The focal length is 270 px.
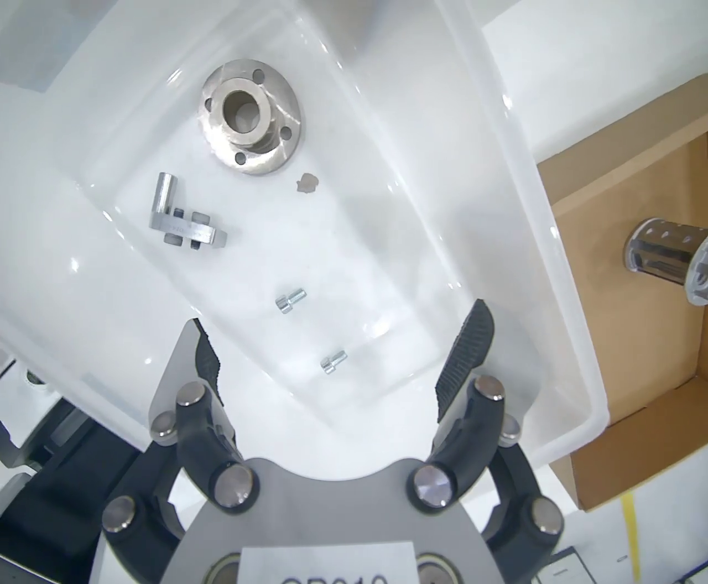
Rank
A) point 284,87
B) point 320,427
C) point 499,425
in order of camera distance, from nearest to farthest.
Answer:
point 499,425
point 284,87
point 320,427

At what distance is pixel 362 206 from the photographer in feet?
0.591

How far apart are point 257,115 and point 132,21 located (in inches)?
3.18

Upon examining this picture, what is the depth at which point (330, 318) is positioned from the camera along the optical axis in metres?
0.216

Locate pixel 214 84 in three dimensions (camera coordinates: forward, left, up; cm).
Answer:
(14.5, 7.5, 12.0)

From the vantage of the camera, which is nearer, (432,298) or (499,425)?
(499,425)

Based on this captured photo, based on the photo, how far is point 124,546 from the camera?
5.7 centimetres

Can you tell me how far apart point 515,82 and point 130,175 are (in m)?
0.249

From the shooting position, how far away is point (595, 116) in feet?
0.528

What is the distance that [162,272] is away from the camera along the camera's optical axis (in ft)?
0.623

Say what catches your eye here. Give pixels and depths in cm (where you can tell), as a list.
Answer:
- small grey chip (306, 181): 17.2 cm
- round metal flange (250, 123): 15.5 cm
- pin (183, 220): 16.4 cm
- clear plastic tray (515, 144)

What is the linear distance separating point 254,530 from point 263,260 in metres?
0.162

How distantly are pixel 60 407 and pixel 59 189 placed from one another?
697mm

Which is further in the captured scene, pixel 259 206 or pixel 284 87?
pixel 259 206

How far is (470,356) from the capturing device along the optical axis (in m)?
0.088

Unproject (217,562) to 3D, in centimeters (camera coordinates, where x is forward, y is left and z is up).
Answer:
(4.8, 2.4, -5.1)

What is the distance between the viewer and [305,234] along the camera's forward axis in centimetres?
18.6

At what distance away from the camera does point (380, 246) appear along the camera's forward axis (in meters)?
0.193
